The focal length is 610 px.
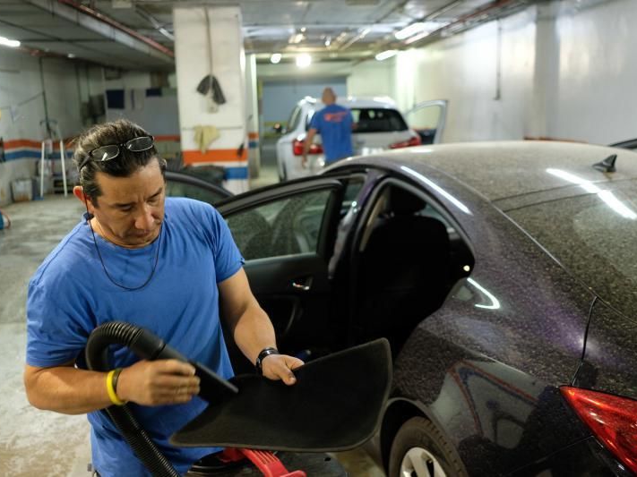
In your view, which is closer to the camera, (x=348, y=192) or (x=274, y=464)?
(x=274, y=464)

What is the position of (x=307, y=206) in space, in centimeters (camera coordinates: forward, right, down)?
(424, -7, -22)

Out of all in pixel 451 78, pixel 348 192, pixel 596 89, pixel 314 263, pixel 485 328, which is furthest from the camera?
pixel 451 78

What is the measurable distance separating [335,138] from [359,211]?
17.9ft

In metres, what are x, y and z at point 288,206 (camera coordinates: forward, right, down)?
(3.66, -0.18, -0.19)

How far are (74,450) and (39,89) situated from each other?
13.5 m

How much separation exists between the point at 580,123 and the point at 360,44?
7.58 metres

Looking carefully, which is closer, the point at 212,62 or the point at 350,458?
the point at 350,458

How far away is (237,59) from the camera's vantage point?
875cm

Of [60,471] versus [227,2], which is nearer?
[60,471]

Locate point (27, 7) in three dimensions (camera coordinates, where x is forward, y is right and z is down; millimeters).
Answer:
(7431, -3515, -2792)

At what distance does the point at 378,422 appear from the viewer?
1.35 meters

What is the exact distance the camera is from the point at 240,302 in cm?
181

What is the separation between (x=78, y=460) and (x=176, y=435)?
204cm

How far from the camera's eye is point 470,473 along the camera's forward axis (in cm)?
172

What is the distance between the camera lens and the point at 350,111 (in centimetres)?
908

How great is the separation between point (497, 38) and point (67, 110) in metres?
11.5

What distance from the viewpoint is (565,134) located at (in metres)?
9.53

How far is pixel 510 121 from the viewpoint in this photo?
36.6ft

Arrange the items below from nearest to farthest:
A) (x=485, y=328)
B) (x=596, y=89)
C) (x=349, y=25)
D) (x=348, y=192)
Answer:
(x=485, y=328) → (x=348, y=192) → (x=596, y=89) → (x=349, y=25)

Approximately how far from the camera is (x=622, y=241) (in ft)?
6.04

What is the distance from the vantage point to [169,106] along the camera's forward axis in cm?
1740

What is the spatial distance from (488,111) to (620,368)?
37.4ft
